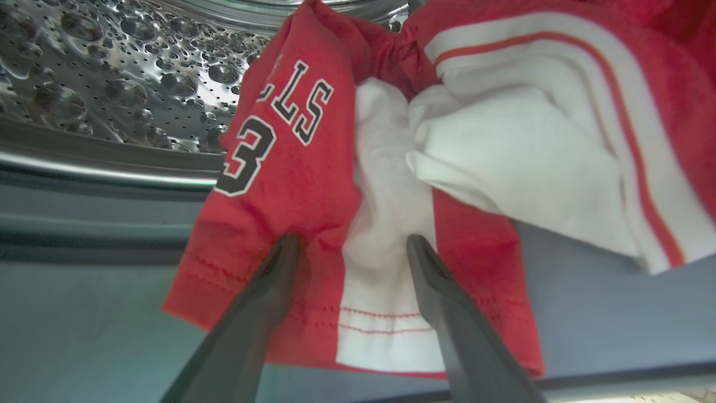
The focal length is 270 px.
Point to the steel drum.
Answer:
(112, 73)

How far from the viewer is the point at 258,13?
299 millimetres
